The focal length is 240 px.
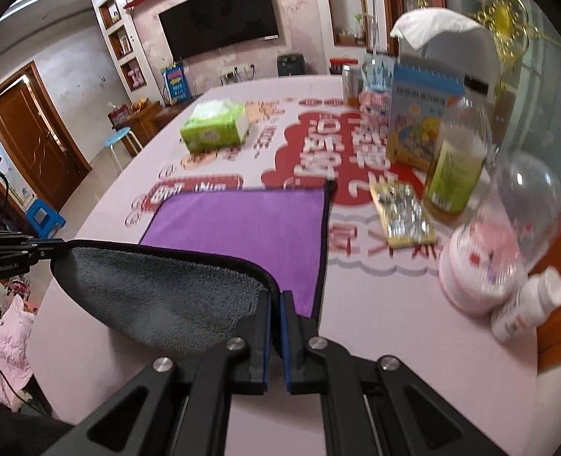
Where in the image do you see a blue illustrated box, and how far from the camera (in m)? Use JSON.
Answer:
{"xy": [422, 120], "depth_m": 0.286}

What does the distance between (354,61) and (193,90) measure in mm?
1701

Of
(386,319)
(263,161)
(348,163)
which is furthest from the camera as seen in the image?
(263,161)

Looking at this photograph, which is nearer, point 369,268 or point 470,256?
point 470,256

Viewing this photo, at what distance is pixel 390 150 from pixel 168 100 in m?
2.655

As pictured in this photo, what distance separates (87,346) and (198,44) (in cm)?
244.6

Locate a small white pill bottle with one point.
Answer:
[525,304]

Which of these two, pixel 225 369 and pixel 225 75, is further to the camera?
pixel 225 75

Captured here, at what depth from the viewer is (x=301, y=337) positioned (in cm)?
7.7

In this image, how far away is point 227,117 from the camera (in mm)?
449

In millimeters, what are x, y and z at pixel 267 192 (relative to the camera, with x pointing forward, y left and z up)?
(359, 20, 55)

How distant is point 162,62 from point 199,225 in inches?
102.22

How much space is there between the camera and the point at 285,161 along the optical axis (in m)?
0.413

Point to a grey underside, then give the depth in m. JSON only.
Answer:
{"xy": [177, 292], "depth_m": 0.144}

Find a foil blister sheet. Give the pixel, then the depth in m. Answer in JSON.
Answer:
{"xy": [403, 214], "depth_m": 0.289}

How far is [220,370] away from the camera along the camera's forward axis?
0.058 metres

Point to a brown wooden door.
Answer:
(33, 138)

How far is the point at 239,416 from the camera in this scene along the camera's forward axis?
17.4cm

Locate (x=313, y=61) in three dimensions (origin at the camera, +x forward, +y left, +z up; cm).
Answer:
(166.4, -30.0, 146.2)

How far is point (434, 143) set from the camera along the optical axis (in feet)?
0.987

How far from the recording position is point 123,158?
236.2 centimetres

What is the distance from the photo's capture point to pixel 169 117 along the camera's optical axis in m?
2.003

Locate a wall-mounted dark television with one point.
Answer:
(220, 19)
